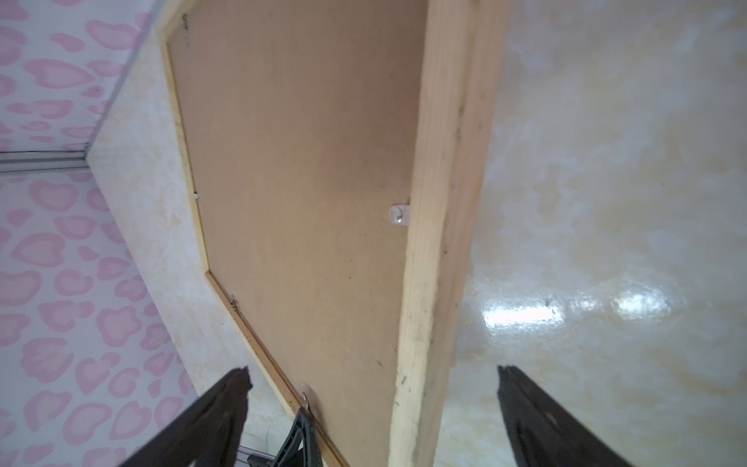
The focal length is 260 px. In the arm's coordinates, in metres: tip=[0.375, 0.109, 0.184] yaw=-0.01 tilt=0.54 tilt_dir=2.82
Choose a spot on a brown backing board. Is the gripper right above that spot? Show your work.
Brown backing board: at (297, 78)
Where the gripper would land: (399, 336)
Gap right in the picture: about -0.093 m
Gap up in the picture: about 0.113 m
Picture right, in the arm's axes = (cos(yaw), sin(yaw)) = (cos(-0.01), sin(-0.01)) = (1.000, -0.010)
Picture up, in the arm's axes = (-sin(yaw), cos(yaw)) = (0.010, 1.000)
Move = gap right * picture right + gap up * picture up = -0.093 * (1.000, -0.010) + 0.113 * (0.010, 1.000) = (-0.092, 0.114) m
Target = tip + move = (0.375, 0.109) + (-0.092, 0.114) = (0.283, 0.223) m
Distance to move = sqrt((-0.092)^2 + 0.114^2) = 0.146 m
Lined up (within 0.02 m)? 0.146 >= 0.02, so no
